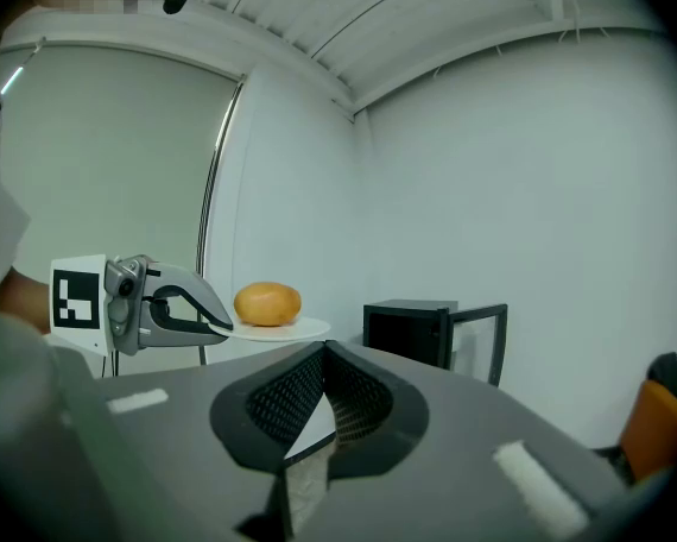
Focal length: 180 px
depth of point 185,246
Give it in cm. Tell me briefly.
Around 57.8 cm.

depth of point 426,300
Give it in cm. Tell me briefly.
Around 106.1 cm.

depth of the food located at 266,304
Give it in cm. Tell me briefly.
Around 20.7 cm.

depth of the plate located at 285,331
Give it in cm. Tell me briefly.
Around 19.3 cm.

